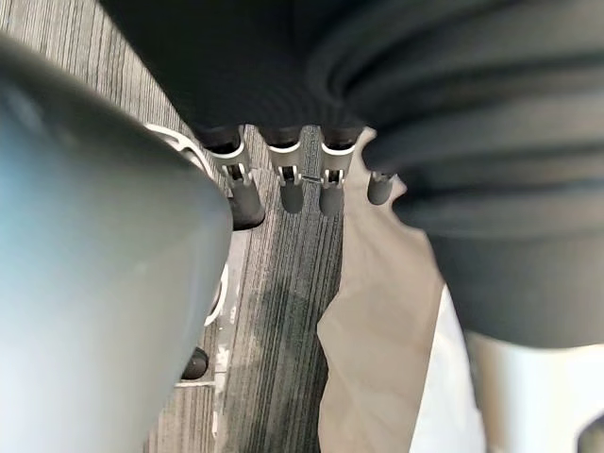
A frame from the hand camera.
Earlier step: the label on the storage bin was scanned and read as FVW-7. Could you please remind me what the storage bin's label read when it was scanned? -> The storage bin's label read FVW-7.
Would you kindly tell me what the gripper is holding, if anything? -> The gripper doesn't appear to be holding anything.
which is deeper the point at pixel (283, 330) or pixel (474, 382) -> The point at pixel (283, 330)
what is distance of pixel (19, 121) to the camera -> About 3.0 inches
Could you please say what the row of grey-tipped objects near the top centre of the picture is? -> Robotic fingers.
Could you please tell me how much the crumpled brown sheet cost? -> Sorry, the photo can't show that.
Give the 3D distance separating pixel (252, 111) and the point at pixel (283, 330). -> About 23.4 inches
So how far away from us is pixel (99, 337) in this picture? -> About 3.6 inches
